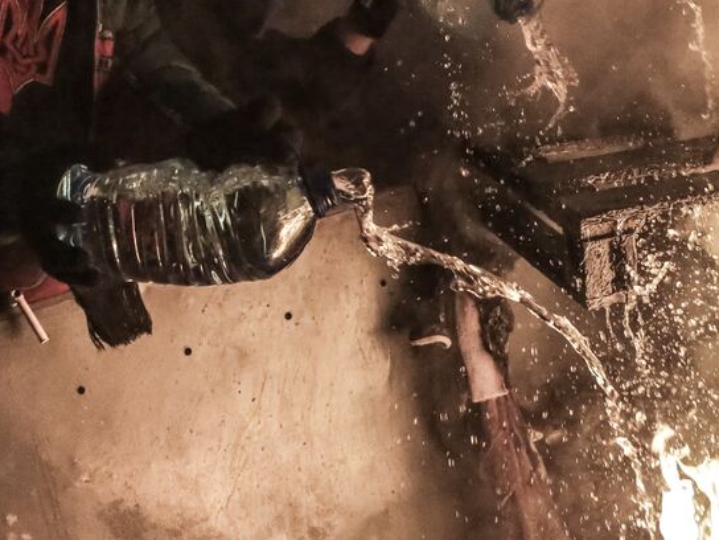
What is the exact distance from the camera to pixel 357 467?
3697 millimetres

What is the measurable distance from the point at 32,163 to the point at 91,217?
0.24 metres

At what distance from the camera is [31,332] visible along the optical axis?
3095mm

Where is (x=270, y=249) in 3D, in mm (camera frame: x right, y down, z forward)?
(-211, -51, 2390)

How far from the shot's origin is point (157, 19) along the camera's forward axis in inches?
149

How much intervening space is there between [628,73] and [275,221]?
289cm

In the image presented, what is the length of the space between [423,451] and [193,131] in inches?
63.0

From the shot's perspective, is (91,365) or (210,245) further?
(91,365)

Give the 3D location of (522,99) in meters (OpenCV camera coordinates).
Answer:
(0.81, -0.84, 4.61)

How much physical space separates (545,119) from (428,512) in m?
1.99

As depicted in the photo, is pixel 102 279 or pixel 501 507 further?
pixel 501 507

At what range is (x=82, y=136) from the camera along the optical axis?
3391 millimetres

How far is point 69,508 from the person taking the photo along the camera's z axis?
3229 mm

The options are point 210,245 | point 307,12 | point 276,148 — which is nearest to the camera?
point 210,245

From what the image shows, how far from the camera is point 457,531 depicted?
12.9 ft

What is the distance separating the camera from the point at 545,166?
135 inches

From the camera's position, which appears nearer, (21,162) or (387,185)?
(21,162)

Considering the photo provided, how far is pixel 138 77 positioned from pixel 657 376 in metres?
2.59

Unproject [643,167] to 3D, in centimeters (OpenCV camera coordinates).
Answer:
(102, -37, 329)

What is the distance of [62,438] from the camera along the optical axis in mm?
3190

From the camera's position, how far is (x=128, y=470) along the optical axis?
3299 millimetres

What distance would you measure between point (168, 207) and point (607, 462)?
8.63 feet

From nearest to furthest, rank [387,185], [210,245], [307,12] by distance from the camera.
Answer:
[210,245] → [387,185] → [307,12]
